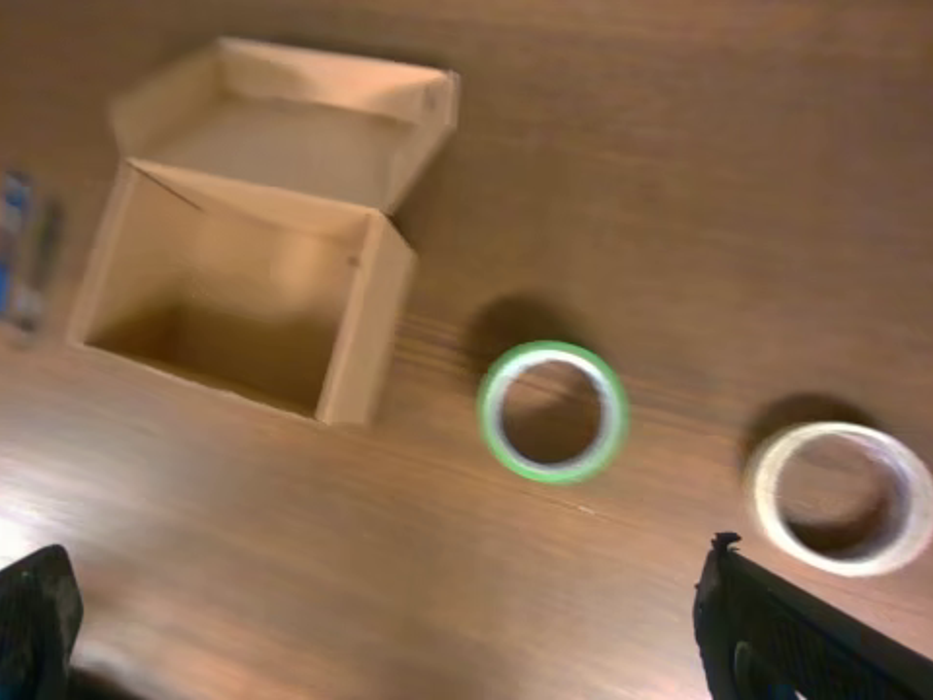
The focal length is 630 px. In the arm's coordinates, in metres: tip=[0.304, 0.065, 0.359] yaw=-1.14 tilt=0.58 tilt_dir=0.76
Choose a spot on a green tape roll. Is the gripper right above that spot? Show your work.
Green tape roll: pixel (525, 356)
Going straight down, the gripper lands at: (499, 459)
Offset right in the picture ≈ 0.020 m
Offset up in the picture ≈ 0.068 m
Picture right, in the arm's axes = (cos(yaw), sin(yaw)) = (cos(-1.14), sin(-1.14)) = (0.418, -0.909)
Picture up, in the arm's axes = (-sin(yaw), cos(yaw)) = (0.909, 0.418)
Move = offset right × picture right + offset up × picture up = 0.020 × (0.418, -0.909) + 0.068 × (0.909, 0.418) = (0.070, 0.010) m
Target = tip + move = (0.304, 0.065) + (0.070, 0.010) = (0.374, 0.075) m
Length of the move = √(0.070² + 0.010²) = 0.071 m
Lined up (within 0.02 m)? 0.071 ≥ 0.02, so no
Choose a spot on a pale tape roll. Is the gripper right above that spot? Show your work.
Pale tape roll: pixel (902, 537)
Going straight down, the gripper lands at: (499, 459)
Offset right in the picture ≈ 0.238 m
Offset up in the picture ≈ -0.041 m
Picture right, in the arm's axes = (cos(yaw), sin(yaw)) = (cos(-1.14), sin(-1.14)) = (0.418, -0.909)
Picture up, in the arm's axes = (-sin(yaw), cos(yaw)) = (0.909, 0.418)
Move = offset right × picture right + offset up × picture up = 0.238 × (0.418, -0.909) + (-0.041) × (0.909, 0.418) = (0.062, -0.233) m
Target = tip + move = (0.304, 0.065) + (0.062, -0.233) = (0.366, -0.168) m
Length of the move = √(0.062² + (-0.233)²) = 0.241 m
Lined up (within 0.02 m)? 0.241 ≥ 0.02, so no
